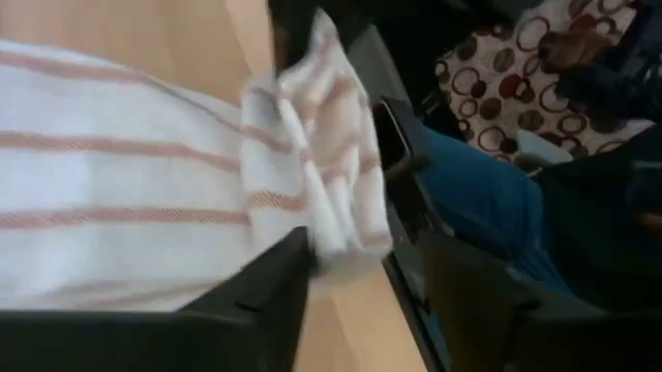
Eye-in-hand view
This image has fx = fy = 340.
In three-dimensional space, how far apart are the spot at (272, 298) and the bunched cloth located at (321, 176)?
6.3 centimeters.

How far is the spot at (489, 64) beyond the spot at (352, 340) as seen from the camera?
139.5 centimeters.

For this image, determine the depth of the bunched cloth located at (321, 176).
12.3 centimeters.

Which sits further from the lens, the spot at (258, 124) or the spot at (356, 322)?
The spot at (356, 322).

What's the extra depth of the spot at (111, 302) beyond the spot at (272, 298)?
5.8 centimeters.

